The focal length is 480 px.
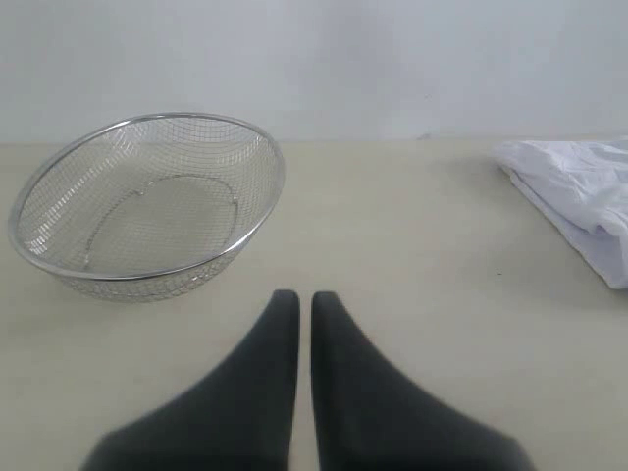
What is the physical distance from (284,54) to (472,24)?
25.2 centimetres

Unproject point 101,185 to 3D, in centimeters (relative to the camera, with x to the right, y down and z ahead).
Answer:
(-22.2, -2.9, 51.4)

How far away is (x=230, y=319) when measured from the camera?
15.18 inches

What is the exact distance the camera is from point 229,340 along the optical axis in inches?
14.36

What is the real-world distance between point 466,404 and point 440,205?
0.910 feet

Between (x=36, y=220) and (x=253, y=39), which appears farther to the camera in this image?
(x=253, y=39)

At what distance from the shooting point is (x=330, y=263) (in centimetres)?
45.8

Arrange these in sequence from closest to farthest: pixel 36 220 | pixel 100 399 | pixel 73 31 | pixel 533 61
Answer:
pixel 100 399 < pixel 36 220 < pixel 73 31 < pixel 533 61

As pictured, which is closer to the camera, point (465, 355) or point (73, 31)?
point (465, 355)

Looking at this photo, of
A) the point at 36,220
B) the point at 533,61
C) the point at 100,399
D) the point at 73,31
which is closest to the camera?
the point at 100,399

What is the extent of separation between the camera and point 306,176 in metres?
0.607

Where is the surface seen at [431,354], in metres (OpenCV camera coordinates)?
(0.091, 0.107, 0.369)

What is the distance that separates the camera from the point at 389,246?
48.9 centimetres

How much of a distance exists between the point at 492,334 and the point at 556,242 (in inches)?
7.13

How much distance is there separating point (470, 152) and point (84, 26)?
526mm

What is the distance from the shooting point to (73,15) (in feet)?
1.759

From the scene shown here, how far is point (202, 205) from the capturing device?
20.50 inches

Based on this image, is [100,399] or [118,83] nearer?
[100,399]

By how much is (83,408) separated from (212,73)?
0.424 m

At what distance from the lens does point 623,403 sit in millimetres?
343

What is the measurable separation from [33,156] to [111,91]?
121mm

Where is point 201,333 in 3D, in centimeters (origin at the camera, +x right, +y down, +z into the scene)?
(-8.4, 9.2, 37.1)

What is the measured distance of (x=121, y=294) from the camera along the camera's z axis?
0.367 meters
